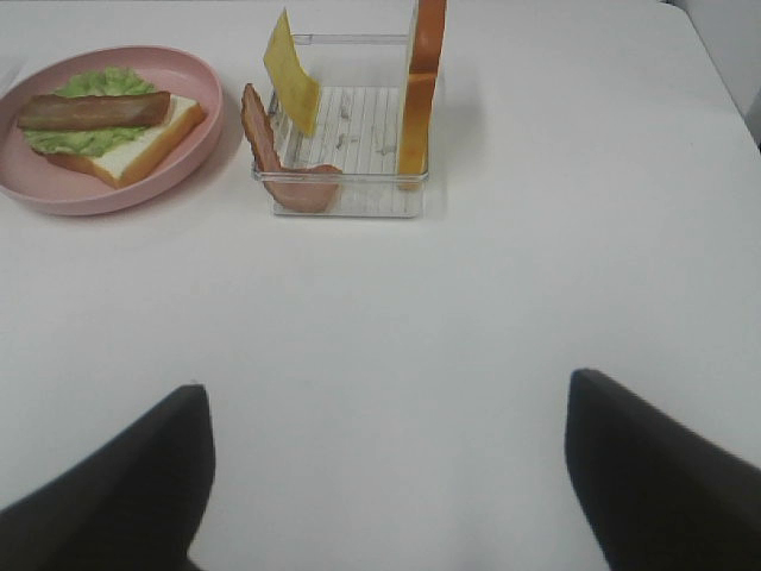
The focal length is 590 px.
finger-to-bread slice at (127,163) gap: 42.5 centimetres
